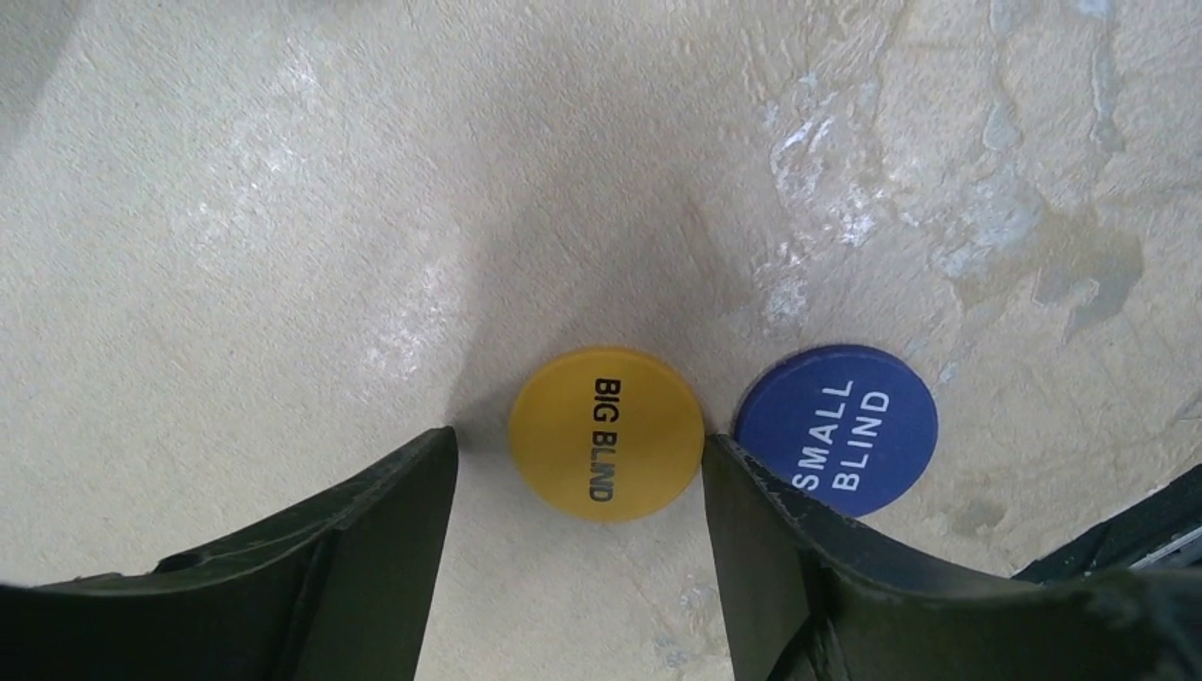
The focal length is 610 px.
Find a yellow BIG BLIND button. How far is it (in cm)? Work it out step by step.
Pixel: (607, 426)
Edges: (509, 434), (703, 434)
Span in the image = 703 - 509 = 194 px
Real span ≈ 4.7 cm
Depth = focal length · real span / span in the image = 610 · 4.7 / 194 = 14.8 cm
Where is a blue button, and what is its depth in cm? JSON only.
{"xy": [837, 424], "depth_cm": 14.6}
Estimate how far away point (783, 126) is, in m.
0.123
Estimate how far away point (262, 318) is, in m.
0.143
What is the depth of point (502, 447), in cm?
15.5
